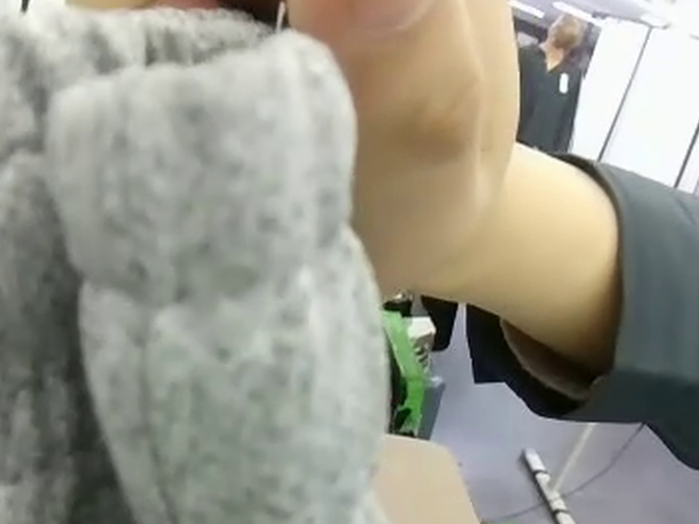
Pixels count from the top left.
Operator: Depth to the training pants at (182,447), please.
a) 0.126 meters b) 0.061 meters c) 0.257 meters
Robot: b
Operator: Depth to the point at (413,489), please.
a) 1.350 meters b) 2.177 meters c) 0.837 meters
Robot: c
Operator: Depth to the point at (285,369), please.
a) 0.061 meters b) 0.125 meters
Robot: a
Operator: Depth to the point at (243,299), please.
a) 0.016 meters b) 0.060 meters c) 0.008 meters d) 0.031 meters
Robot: b
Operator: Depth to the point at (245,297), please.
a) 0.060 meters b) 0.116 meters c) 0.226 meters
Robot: a
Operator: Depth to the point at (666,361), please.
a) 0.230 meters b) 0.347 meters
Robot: a
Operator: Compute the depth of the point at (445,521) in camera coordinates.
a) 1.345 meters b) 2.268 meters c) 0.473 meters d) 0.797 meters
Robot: d
